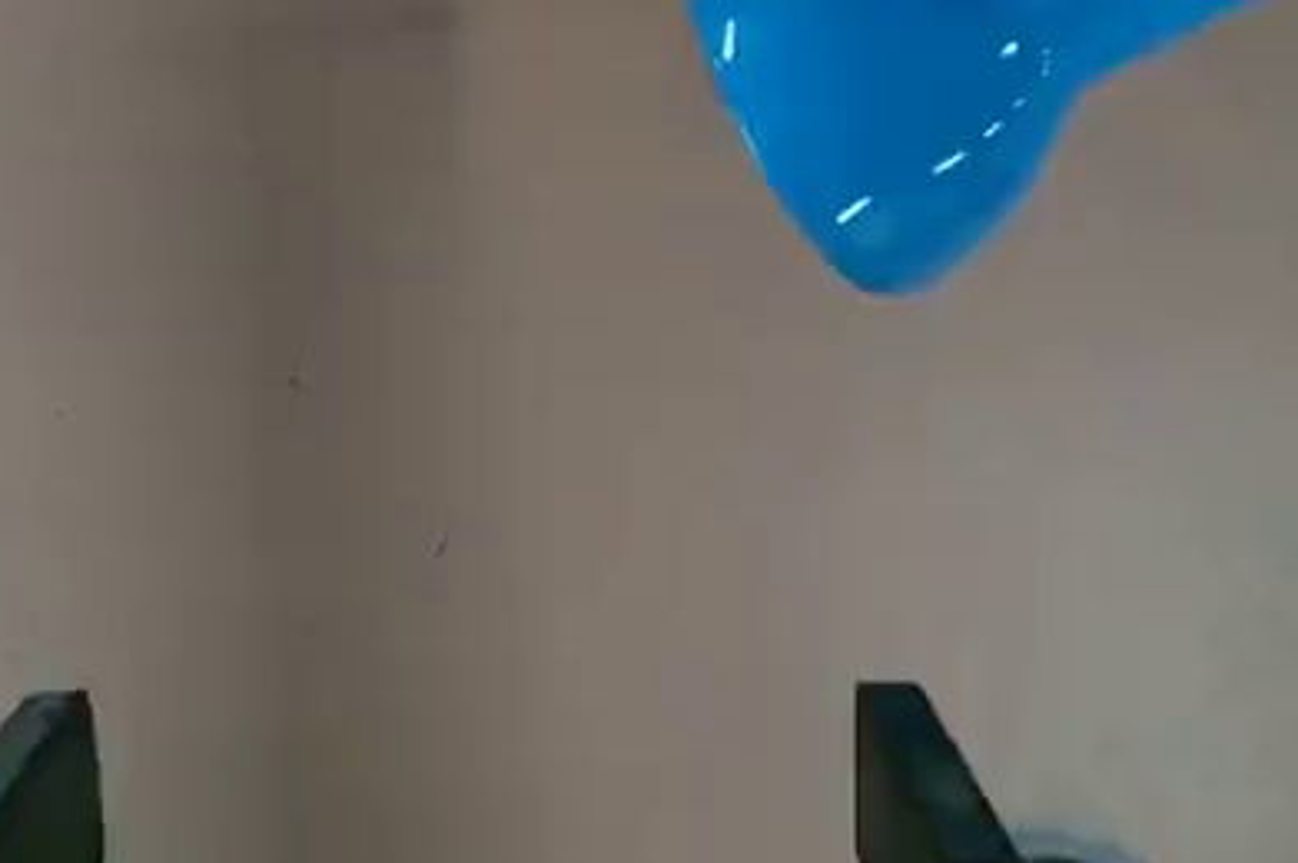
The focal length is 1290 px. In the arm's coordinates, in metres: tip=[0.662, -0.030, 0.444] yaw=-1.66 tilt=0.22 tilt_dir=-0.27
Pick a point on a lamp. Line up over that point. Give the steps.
Lamp: pixel (904, 38)
Going straight down, the gripper lands at: (506, 458)
Error right in the image ≈ 0.090 m
Error up in the image ≈ 0.112 m
Image right, in the arm's axes = (cos(yaw), sin(yaw)) = (cos(-1.66), sin(-1.66)) = (-0.089, -0.996)
Image up, in the arm's axes = (-sin(yaw), cos(yaw)) = (0.996, -0.089)
Move = error right × image right + error up × image up = 0.090 × (-0.089, -0.996) + 0.112 × (0.996, -0.089) = (0.104, -0.100) m
New position = tip + move = (0.662, -0.030) + (0.104, -0.100) = (0.766, -0.130) m
Length of the move = √(0.104² + (-0.100)²) = 0.144 m
Lined up already (within 0.02 m)? 0.144 ≥ 0.02, so no
